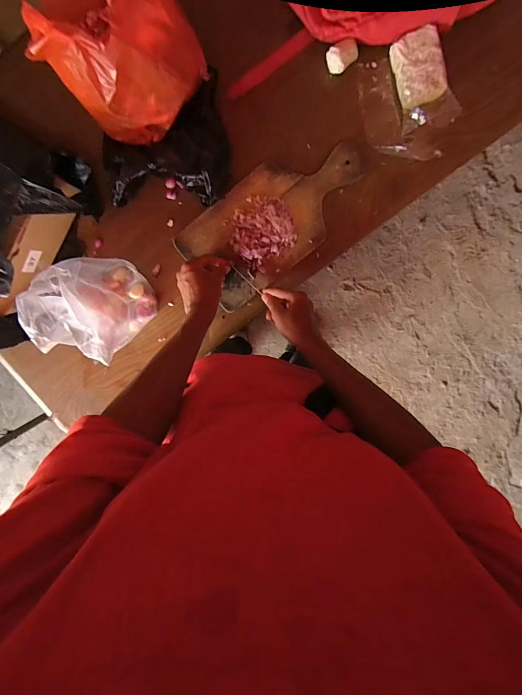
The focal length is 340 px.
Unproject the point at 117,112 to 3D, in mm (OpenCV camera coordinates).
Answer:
(-208, -342, 493)

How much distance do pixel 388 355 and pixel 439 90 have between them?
970mm

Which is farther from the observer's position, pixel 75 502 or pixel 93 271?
pixel 93 271

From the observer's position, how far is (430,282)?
1.321m

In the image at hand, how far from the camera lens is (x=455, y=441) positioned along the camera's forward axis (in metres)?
1.414

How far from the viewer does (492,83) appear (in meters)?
0.572

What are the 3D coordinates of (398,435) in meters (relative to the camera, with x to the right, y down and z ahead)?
(0.144, 0.091, 0.354)

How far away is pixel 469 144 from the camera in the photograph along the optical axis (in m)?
0.586

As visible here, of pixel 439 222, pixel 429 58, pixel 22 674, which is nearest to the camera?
pixel 22 674

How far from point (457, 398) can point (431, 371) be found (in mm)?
161

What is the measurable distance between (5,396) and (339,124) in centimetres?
157.4

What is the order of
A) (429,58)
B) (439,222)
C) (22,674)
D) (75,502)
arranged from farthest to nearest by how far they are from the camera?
(439,222) → (429,58) → (75,502) → (22,674)

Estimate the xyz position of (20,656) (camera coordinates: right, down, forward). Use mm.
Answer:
(-94, 121, 133)

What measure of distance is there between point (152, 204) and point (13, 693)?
622mm

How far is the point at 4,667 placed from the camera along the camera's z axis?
129mm

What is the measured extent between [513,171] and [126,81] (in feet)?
4.627

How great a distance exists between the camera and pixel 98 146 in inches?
23.25

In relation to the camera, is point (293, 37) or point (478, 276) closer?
point (293, 37)

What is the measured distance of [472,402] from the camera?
139.2 centimetres

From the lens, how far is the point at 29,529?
206 mm

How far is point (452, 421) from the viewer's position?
4.650 ft

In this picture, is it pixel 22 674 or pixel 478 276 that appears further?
pixel 478 276

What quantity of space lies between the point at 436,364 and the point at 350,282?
49.0 cm
